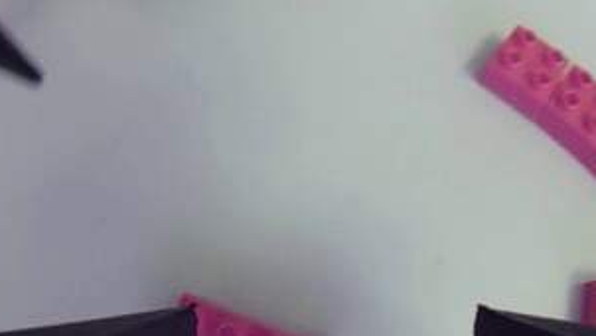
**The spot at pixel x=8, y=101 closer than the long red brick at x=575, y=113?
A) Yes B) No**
B)

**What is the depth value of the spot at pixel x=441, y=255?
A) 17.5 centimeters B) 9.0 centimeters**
A)

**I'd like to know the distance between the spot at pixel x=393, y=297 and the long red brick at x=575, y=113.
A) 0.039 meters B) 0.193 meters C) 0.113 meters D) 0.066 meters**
C)

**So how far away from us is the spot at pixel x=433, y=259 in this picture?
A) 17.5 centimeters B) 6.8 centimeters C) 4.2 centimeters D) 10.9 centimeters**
A)

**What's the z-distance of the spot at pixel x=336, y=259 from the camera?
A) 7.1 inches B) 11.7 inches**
A)

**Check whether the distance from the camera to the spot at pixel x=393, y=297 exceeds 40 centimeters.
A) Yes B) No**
B)

